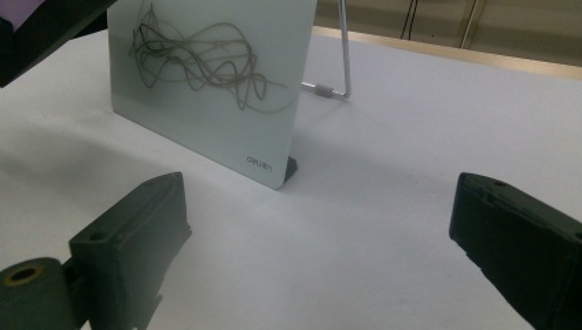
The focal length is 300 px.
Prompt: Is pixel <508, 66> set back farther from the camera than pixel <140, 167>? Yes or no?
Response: yes

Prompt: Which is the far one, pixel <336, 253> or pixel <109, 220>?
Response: pixel <336, 253>

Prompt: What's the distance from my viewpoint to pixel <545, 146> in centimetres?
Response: about 24.0 cm

